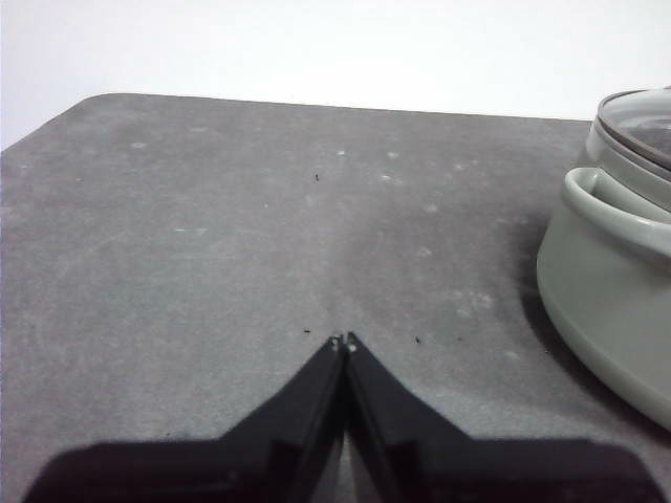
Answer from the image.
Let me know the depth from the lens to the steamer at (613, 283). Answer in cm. 24.2
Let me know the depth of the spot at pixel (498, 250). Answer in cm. 40.7
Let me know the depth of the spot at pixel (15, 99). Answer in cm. 70.7
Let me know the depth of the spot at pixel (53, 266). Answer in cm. 34.5
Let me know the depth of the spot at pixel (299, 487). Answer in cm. 7.3
